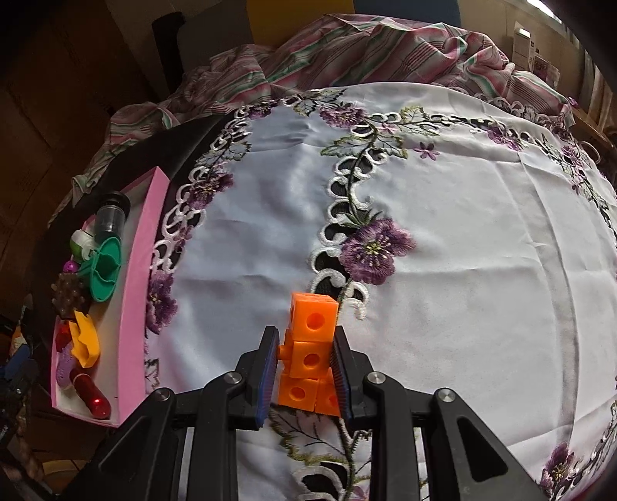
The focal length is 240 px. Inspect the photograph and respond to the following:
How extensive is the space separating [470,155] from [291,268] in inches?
9.53

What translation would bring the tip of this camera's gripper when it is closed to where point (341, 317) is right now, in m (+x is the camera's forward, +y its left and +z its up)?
(0.024, -0.024, 0.004)

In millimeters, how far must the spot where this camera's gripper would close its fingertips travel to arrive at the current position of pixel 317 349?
22

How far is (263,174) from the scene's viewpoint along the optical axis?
0.771 feet

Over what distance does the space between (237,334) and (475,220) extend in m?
0.218

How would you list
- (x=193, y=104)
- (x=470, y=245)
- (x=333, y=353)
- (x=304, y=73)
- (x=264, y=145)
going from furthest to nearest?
(x=193, y=104)
(x=304, y=73)
(x=264, y=145)
(x=470, y=245)
(x=333, y=353)

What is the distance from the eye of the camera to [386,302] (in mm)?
153

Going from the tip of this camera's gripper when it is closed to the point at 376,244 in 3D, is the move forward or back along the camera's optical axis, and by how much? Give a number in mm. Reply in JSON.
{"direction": "forward", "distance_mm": 45}

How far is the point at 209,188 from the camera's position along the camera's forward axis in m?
0.243

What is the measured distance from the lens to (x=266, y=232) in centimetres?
19.8

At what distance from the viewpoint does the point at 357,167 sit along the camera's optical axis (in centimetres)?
21.7

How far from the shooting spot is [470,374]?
11.5 centimetres

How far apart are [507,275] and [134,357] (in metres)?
0.306

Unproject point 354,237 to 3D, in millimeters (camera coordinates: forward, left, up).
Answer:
(181, -40, 25)

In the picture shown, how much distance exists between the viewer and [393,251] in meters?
0.169

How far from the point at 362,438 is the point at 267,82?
668mm

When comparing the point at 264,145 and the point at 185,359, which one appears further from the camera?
the point at 264,145

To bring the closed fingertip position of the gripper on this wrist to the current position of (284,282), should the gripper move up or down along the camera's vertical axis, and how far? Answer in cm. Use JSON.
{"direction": "up", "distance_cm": 2.7}

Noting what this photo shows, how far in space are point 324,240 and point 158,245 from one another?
17.5 cm

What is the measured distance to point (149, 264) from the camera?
8.02 inches

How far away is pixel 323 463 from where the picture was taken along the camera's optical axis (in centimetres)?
10.7

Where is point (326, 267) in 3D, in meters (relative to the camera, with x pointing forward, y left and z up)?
(0.173, -0.017, 0.001)

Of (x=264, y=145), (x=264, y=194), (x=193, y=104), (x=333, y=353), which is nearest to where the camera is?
(x=333, y=353)

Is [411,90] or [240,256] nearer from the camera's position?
[240,256]

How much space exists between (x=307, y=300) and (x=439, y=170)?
20.0 centimetres

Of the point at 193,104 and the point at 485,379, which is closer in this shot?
the point at 485,379

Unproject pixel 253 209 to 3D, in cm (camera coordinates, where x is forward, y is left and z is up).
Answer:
(21.4, 4.6, 5.6)
